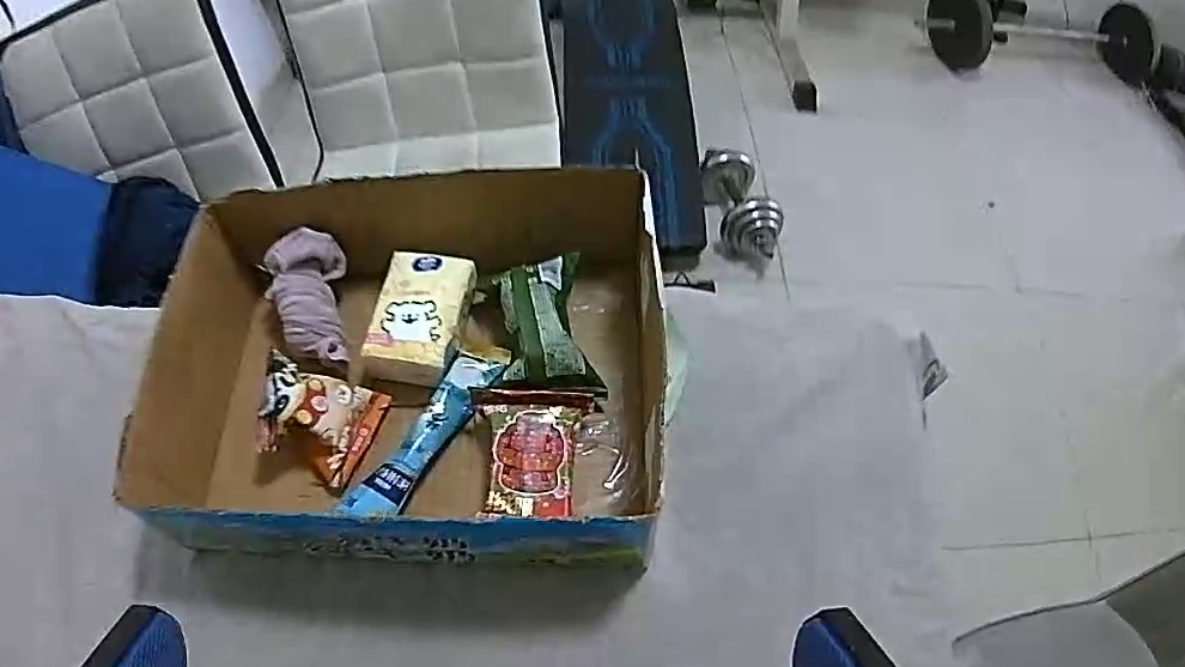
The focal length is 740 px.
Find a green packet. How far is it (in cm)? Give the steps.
Pixel: (548, 359)
Opposite edges: (529, 264), (553, 388)
Span in the image = √((553 − 529)² + (388 − 264)²) = 126 px
True span ≈ 8.5 cm
Depth = focal length × true span / span in the image = 740 × 8.5 / 126 = 49.9 cm
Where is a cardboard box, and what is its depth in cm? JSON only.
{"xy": [195, 473], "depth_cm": 50.4}
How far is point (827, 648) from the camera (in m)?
0.099
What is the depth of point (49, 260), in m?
0.912
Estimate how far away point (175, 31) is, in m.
0.896
